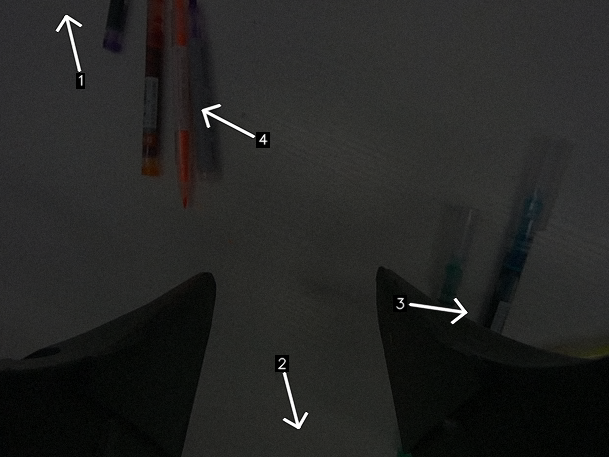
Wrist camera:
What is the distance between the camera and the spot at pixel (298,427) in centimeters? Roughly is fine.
approximately 23 centimetres

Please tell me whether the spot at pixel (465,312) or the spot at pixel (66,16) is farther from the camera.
the spot at pixel (66,16)

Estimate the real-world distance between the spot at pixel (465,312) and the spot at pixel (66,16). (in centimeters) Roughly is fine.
approximately 30 centimetres

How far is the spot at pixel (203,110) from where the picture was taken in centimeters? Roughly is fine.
approximately 22 centimetres

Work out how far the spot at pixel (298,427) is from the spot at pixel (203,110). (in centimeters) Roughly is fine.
approximately 19 centimetres

